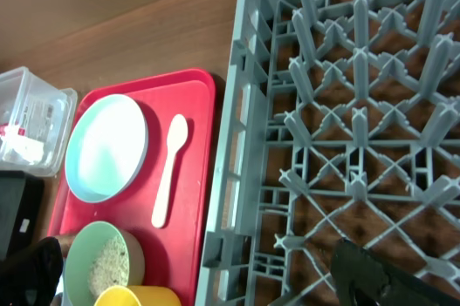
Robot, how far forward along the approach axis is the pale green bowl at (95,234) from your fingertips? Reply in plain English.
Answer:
Around 24.1 cm forward.
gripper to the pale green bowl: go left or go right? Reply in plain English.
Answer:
Left, I think.
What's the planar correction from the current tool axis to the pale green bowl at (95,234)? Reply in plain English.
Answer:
It's 14.5 cm left and 20.8 cm down.
